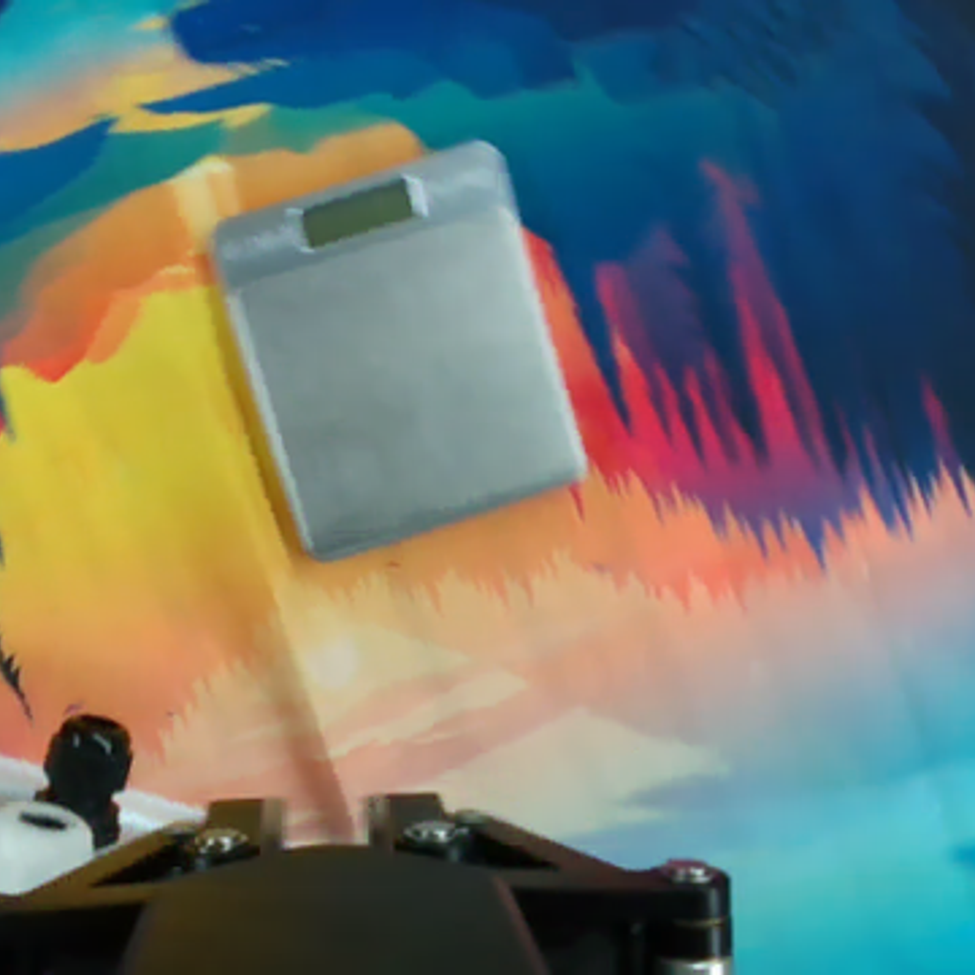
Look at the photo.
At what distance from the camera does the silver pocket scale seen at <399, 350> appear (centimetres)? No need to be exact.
44

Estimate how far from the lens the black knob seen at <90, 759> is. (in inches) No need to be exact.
15

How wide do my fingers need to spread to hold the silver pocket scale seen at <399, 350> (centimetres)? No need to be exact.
11

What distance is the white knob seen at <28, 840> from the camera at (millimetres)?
283

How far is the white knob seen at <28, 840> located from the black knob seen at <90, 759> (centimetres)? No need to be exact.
9

